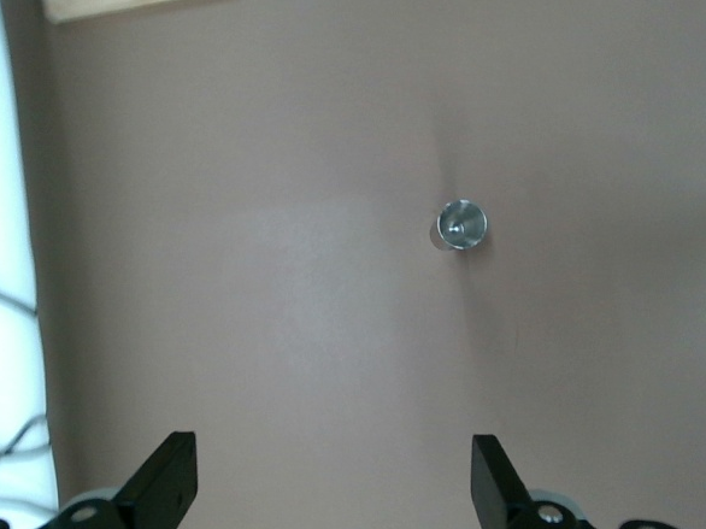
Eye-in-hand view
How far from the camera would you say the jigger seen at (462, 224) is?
around 21.4 inches

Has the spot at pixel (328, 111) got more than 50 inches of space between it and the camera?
no

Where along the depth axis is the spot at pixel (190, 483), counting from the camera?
around 5.9 inches

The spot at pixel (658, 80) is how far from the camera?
around 22.0 inches

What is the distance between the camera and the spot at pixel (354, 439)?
around 22.2 inches

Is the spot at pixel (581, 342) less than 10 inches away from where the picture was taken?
no

